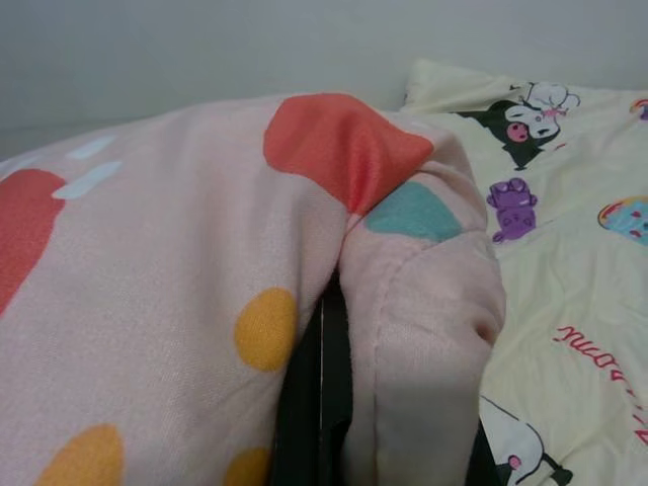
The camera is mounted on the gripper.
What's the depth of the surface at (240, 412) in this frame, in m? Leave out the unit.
0.065

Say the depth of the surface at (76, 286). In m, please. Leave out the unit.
0.074

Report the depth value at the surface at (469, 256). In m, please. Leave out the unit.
0.084

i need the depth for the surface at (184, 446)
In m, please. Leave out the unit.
0.060

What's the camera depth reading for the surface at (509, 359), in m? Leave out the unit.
0.428

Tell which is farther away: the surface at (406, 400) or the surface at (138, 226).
surface at (138, 226)

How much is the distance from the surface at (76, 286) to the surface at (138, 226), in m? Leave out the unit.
0.016

